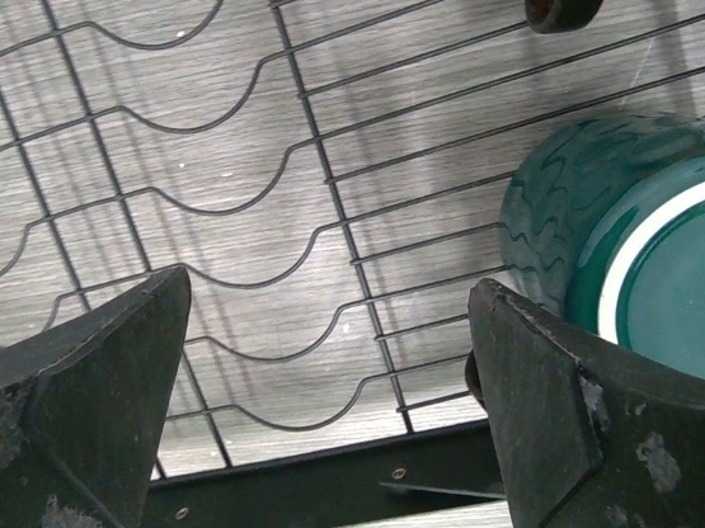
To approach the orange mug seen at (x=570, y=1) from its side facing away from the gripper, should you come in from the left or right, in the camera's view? right
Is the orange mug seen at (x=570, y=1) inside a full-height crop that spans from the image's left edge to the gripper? no
